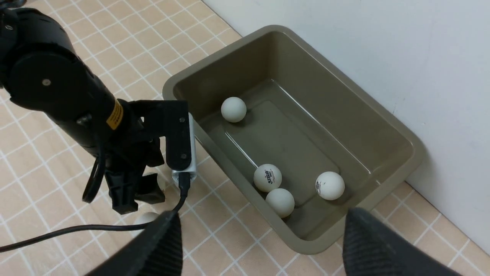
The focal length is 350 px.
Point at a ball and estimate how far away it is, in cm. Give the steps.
Position in the image: (268, 175)
Endpoints: (261, 165), (273, 189)
Apparent size = √((273 - 261)² + (189 - 165)²) = 27 px
Physical size ≈ 3.6 cm
Depth = focal length · physical size / apparent size = 350 · 3.6 / 27 = 46.7 cm
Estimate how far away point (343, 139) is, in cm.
54.2
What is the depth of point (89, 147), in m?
0.332
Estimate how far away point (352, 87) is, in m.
0.489
